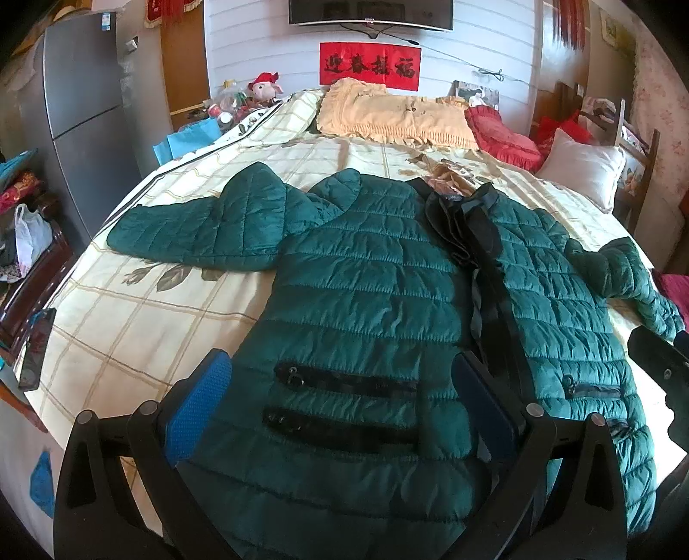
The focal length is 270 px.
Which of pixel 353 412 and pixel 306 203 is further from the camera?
pixel 306 203

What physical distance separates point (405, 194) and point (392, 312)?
0.726ft

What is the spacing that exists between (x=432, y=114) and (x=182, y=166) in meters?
0.95

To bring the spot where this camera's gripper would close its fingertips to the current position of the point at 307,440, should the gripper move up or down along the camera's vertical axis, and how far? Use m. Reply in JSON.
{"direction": "down", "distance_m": 0.074}

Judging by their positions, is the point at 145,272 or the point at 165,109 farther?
the point at 165,109

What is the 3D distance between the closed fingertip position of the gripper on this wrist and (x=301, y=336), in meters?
0.10

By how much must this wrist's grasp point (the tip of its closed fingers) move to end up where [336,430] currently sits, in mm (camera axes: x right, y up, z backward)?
(-2, -68, -34)

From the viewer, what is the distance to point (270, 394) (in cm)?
18.5

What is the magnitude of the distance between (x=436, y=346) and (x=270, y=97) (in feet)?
4.36

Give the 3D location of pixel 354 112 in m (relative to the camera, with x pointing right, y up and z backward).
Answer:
(0.056, 0.681, -0.898)

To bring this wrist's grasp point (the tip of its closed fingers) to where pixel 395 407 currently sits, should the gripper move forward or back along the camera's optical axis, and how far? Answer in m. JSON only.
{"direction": "forward", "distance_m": 0.044}

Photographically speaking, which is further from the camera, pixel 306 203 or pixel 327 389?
pixel 306 203

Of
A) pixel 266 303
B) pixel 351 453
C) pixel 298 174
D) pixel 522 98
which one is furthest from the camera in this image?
pixel 522 98

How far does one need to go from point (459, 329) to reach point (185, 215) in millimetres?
422

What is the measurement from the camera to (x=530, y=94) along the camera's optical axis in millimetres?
831

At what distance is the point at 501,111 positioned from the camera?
95.8 cm

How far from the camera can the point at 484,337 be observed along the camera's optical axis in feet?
0.68

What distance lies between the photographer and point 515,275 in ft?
0.90

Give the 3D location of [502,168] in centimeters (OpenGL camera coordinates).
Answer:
(48.7, 34.3, -63.0)

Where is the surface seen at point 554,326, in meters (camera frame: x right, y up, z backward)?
(0.237, -0.048, -0.218)

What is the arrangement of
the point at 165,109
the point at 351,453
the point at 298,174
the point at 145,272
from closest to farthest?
the point at 351,453, the point at 145,272, the point at 298,174, the point at 165,109

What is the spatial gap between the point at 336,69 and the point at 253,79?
43.6cm

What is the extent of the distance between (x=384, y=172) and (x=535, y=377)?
495mm

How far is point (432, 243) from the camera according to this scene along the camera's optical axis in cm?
30.8

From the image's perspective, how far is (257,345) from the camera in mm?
216

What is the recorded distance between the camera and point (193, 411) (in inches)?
2.76

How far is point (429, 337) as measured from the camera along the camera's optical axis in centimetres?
21.4
